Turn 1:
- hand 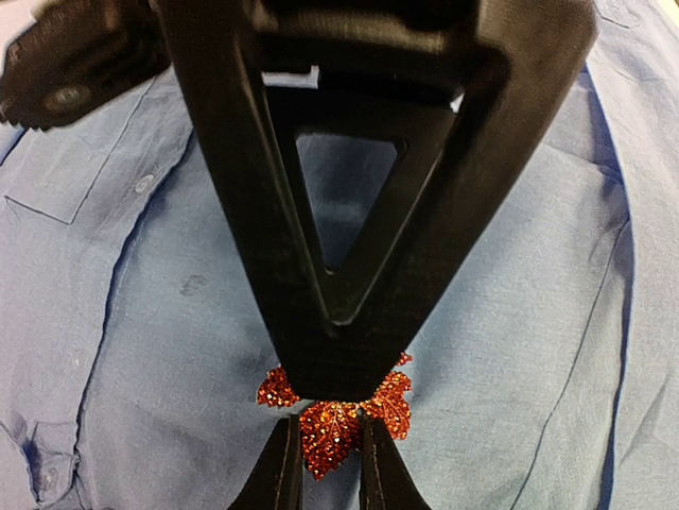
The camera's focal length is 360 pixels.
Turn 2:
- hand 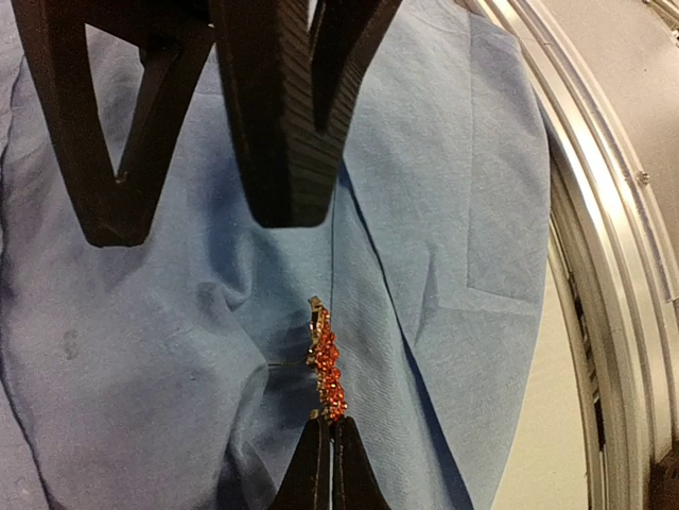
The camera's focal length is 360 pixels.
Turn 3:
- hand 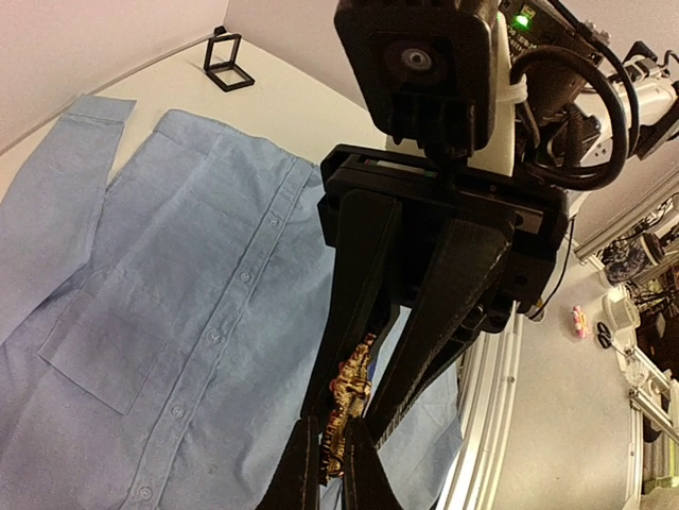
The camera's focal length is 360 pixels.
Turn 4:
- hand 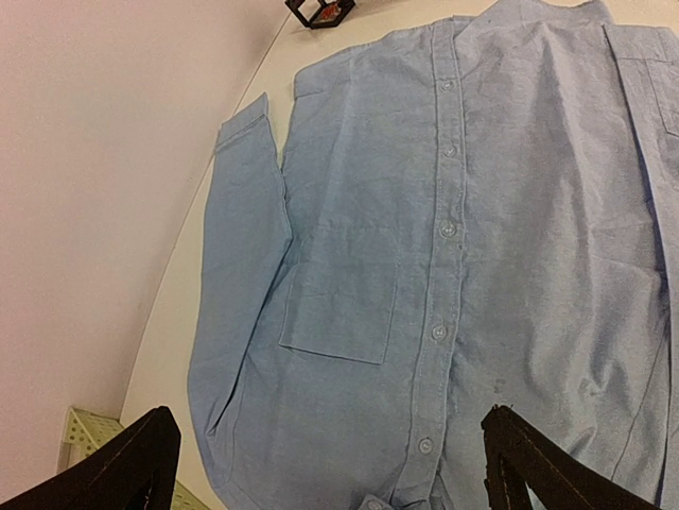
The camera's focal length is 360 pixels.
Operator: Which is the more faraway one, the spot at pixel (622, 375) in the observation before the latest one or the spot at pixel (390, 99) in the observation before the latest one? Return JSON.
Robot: {"answer": "spot at pixel (622, 375) in the observation before the latest one"}
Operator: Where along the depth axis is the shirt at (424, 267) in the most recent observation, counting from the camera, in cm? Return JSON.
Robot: {"answer_cm": 30.0}
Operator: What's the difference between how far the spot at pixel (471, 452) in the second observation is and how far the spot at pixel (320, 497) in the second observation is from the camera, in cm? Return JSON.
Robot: {"answer_cm": 6.0}
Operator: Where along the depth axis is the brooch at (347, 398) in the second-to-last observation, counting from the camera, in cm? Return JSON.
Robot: {"answer_cm": 9.7}
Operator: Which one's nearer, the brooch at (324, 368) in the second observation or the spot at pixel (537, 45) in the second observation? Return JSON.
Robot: {"answer": "brooch at (324, 368) in the second observation"}
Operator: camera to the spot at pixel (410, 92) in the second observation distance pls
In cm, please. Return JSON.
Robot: {"answer_cm": 16.2}
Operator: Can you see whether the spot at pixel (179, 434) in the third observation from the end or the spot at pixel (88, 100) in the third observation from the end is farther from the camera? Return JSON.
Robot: {"answer": "spot at pixel (179, 434) in the third observation from the end"}
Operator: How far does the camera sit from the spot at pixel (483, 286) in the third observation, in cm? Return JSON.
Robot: {"answer_cm": 10.2}
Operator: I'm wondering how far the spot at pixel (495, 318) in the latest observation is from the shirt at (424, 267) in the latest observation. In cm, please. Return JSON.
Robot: {"answer_cm": 7.8}
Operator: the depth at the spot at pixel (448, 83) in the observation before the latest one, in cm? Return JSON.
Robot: {"answer_cm": 7.5}
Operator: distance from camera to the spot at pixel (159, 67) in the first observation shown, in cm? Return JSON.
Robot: {"answer_cm": 9.6}
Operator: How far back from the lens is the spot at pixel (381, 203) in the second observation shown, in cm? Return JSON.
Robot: {"answer_cm": 14.3}
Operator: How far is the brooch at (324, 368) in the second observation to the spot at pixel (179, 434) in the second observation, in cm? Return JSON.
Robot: {"answer_cm": 4.8}
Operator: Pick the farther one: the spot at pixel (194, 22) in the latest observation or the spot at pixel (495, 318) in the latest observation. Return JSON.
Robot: {"answer": "spot at pixel (194, 22) in the latest observation"}
